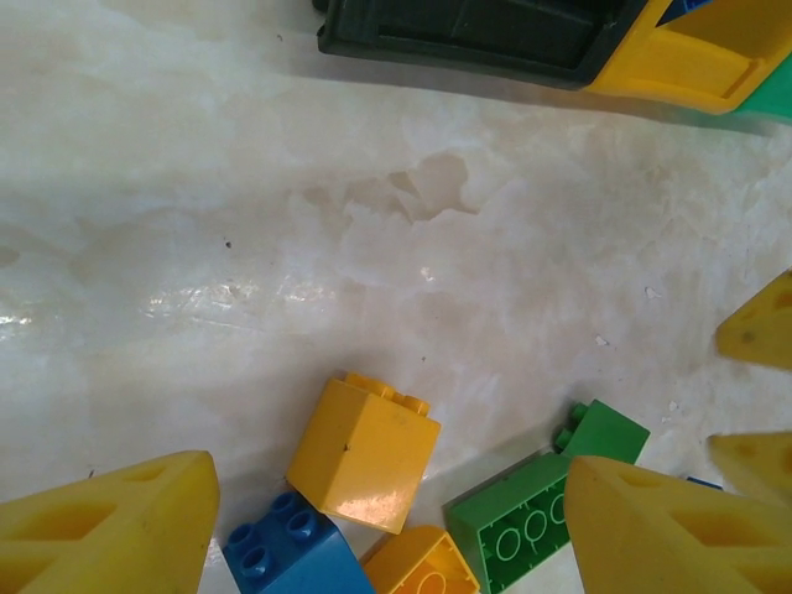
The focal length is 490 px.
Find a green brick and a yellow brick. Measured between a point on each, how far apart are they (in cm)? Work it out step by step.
Green brick: pixel (507, 526), depth ≈ 19.8 cm
Yellow brick: pixel (361, 458), depth ≈ 15.0 cm
Gap across the image ≈ 7.2 cm
Depth gap = 19.8 - 15.0 = 4.8 cm
Straight-line distance = √(gap across the image² + depth gap²) = √(7.2² + 4.8²) = 8.7 cm
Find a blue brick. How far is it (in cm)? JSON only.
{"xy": [292, 551], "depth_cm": 14.4}
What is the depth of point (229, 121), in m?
0.159
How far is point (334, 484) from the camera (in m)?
0.146
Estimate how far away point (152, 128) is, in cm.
14.7
